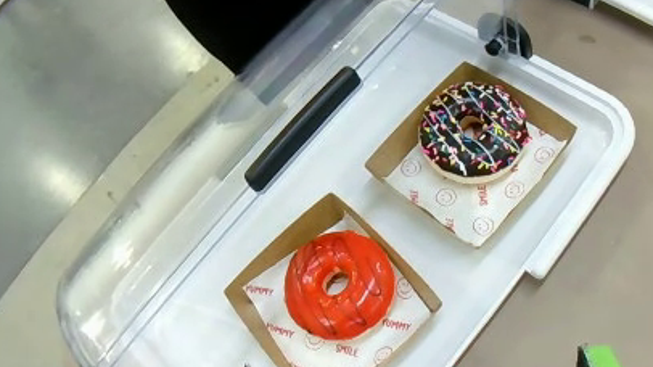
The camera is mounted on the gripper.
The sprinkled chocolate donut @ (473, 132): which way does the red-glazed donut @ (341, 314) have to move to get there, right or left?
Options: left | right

right

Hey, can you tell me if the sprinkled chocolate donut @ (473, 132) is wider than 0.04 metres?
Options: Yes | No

Yes

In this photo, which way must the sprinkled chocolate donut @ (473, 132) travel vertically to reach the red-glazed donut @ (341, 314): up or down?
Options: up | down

down

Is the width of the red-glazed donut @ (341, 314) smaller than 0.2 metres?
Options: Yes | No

Yes

